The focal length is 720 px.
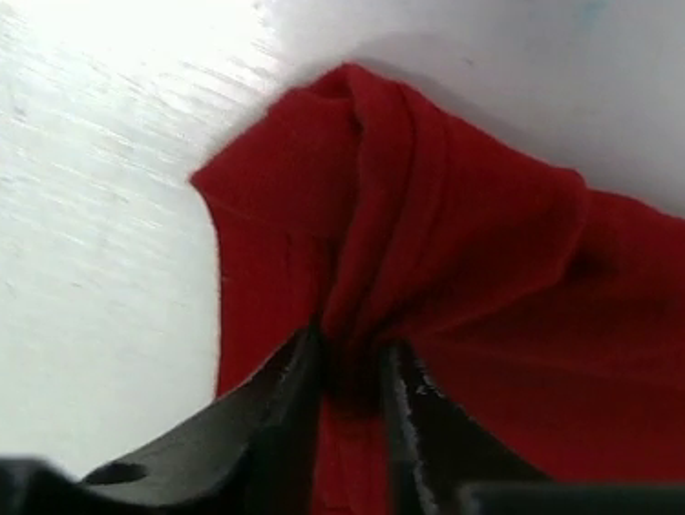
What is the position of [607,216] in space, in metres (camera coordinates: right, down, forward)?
(0.051, -0.008, 0.136)

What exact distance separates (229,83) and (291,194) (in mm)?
24

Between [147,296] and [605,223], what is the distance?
0.325ft

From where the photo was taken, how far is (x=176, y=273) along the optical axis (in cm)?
15.8

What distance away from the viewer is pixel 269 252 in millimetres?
150

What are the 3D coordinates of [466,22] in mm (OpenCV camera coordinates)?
(22, -42, 126)

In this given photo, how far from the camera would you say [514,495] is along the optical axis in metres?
0.033

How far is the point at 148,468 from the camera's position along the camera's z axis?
0.077 meters

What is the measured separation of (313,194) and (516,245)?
0.134ft

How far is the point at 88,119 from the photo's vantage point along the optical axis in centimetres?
14.1

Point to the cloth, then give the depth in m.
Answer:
[402,210], 0.134 m

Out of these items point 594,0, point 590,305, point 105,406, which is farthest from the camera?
point 105,406

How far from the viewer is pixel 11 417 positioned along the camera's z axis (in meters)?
0.184

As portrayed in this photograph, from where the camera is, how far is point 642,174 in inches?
5.50

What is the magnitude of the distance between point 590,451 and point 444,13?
0.350 feet

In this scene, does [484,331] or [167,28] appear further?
[484,331]

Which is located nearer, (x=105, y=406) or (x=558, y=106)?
(x=558, y=106)

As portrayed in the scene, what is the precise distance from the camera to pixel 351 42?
130 mm
